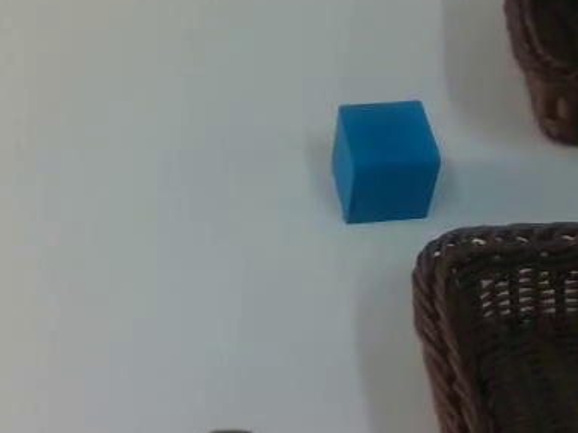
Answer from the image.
Based on this photo, what's the distance between the blue cube located at x=384, y=159 and point x=222, y=426?
(A) 0.102 meters
(B) 0.168 meters
(B) 0.168 meters
Based on this photo, what's the distance between point x=126, y=153 and point x=518, y=169?
(A) 0.363 meters
(B) 0.240 meters
(B) 0.240 meters
Based on this photo, what's the distance between point x=516, y=320 and point x=187, y=305?
(A) 0.088 meters
(B) 0.171 meters
(B) 0.171 meters
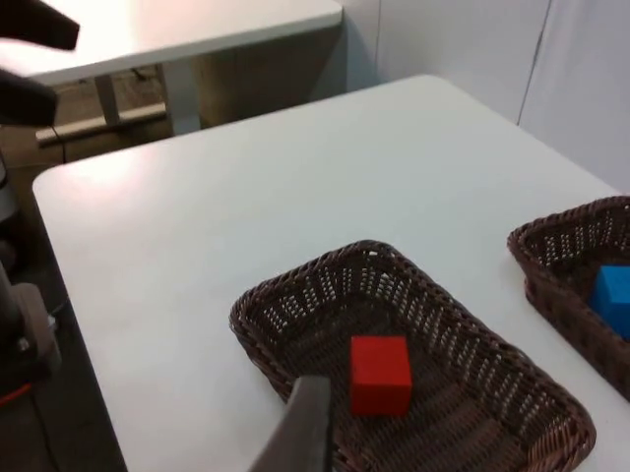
Based on this photo, what's the distance between the blue cube located at x=612, y=298 and point x=582, y=380?
(A) 0.160 meters
(B) 0.083 meters
(B) 0.083 meters
Based on this photo, what's the distance between the red cube located at x=379, y=373 and point x=594, y=300?
(A) 0.512 meters
(B) 1.010 meters
(C) 0.259 meters
(C) 0.259 meters
Based on this photo, what's the distance between point x=76, y=178 and point x=157, y=126?
(A) 1.689 meters
(B) 2.369 meters
(C) 3.322 meters
(A) 1.689 meters
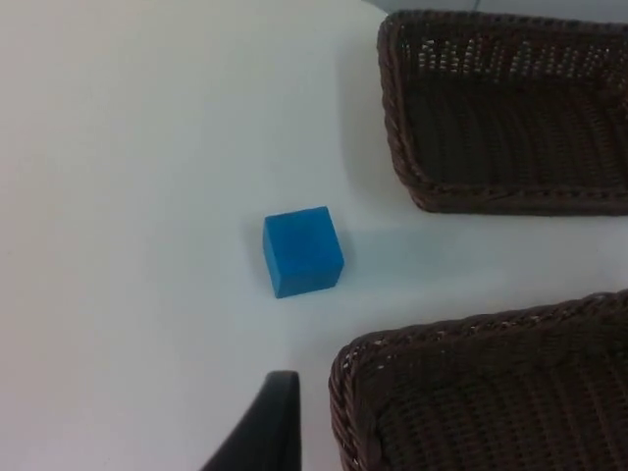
Based on this photo, what's the distance between the blue plain-faced cube located at x=301, y=251 and point x=180, y=98?
(A) 0.066 meters
(B) 0.117 meters
(C) 0.207 meters
(D) 0.366 meters
(C) 0.207 meters
Based on this photo, what's the distance between point x=509, y=187 and point x=215, y=420?
(A) 0.583 meters
(B) 0.277 meters
(C) 0.131 meters
(B) 0.277 meters
Based on this photo, what's the distance between point x=187, y=192 and point x=17, y=445?
(A) 0.118 meters
(B) 0.223 meters
(B) 0.223 meters
